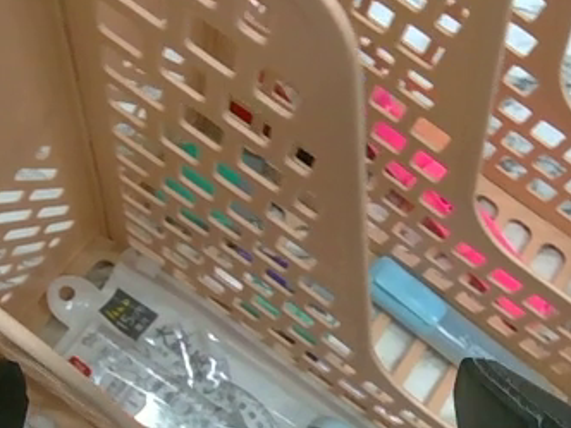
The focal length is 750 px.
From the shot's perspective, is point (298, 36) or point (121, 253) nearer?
point (298, 36)

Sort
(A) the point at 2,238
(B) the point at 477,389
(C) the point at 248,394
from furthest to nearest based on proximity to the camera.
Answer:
(C) the point at 248,394
(A) the point at 2,238
(B) the point at 477,389

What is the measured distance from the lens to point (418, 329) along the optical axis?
38.3 centimetres

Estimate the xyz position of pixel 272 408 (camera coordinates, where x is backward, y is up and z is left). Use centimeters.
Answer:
(-37.3, -9.9, 0.7)

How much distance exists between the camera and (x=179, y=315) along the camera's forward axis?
384mm

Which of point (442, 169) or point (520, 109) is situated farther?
point (520, 109)

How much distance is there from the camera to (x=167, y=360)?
1.232 ft

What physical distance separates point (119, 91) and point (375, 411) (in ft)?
0.62

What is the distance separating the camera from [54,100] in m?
0.26

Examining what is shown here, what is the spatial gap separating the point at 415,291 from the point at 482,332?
0.137 feet

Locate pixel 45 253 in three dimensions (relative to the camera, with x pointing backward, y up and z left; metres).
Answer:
(-0.347, -0.019, 0.113)

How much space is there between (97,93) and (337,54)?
124 mm

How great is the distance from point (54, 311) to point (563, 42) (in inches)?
10.67

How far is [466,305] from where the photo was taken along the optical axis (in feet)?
1.25

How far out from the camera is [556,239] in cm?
42.7

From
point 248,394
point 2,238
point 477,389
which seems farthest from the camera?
point 248,394

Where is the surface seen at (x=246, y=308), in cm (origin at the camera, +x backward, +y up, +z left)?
(-32.6, -4.2, 1.7)

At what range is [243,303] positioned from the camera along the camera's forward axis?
32.6cm

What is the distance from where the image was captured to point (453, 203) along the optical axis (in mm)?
320

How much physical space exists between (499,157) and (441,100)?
15.4 cm

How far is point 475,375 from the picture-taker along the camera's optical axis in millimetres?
137

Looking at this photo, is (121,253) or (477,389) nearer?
(477,389)

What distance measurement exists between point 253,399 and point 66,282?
0.11 metres
